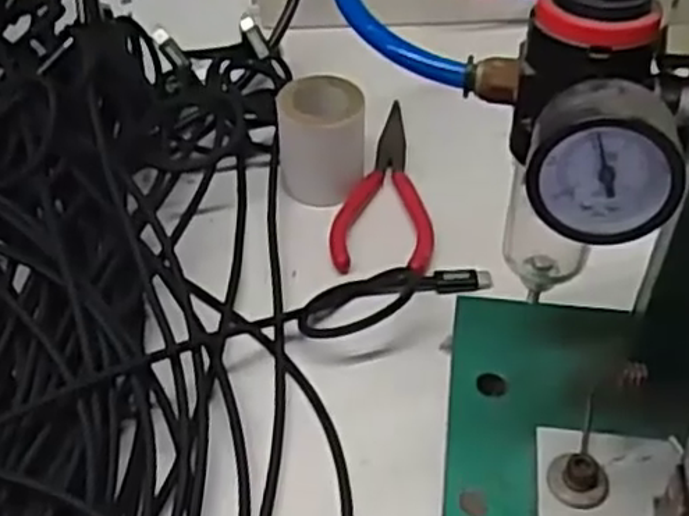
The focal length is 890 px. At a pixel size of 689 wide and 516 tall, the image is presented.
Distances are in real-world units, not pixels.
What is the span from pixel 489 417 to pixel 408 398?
0.136 ft

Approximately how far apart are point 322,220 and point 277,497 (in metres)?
0.146

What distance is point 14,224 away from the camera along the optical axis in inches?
14.47

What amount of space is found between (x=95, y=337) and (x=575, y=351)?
0.184 metres

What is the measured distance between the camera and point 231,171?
44.8 cm

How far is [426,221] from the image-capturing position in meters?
0.419

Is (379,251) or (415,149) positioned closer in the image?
(379,251)

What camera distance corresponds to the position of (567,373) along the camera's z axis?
33.9 cm

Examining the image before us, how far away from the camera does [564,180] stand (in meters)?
0.249

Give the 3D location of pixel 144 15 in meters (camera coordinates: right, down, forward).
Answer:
(-0.127, -0.154, 0.558)

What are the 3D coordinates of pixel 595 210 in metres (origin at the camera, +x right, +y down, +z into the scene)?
(0.071, -0.014, 0.254)

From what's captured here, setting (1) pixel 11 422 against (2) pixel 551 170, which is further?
(1) pixel 11 422

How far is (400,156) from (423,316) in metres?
0.103

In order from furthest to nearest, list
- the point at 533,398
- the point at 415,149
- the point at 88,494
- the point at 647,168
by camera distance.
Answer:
the point at 415,149, the point at 533,398, the point at 88,494, the point at 647,168

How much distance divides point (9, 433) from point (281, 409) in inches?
3.95

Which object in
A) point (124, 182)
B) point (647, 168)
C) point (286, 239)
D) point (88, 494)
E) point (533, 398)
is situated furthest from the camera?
point (286, 239)

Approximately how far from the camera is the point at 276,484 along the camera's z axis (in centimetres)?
32.7

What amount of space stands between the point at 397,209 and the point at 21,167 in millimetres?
173

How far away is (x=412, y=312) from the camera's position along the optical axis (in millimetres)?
388

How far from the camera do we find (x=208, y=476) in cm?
32.2

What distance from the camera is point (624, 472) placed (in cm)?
29.6

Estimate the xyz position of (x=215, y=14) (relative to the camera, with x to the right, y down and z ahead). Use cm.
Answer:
(-8.2, -15.4, 55.6)

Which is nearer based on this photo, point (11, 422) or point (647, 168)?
point (647, 168)
